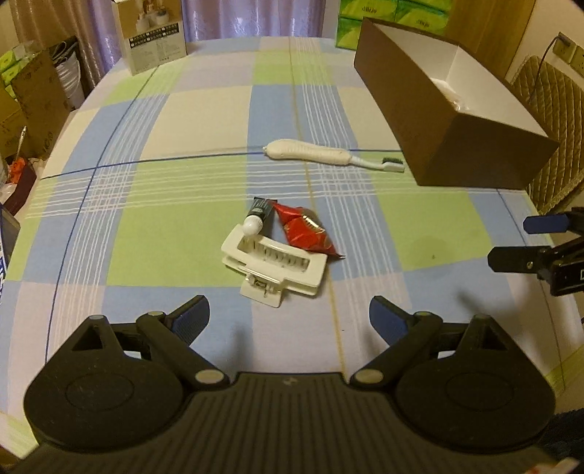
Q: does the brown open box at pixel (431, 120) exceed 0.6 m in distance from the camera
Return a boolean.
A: False
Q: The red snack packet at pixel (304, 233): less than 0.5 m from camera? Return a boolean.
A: True
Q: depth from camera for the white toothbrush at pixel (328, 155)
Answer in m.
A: 0.320 m
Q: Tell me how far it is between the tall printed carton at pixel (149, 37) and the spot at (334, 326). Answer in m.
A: 0.606 m
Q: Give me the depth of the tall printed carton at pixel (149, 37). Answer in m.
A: 0.393 m
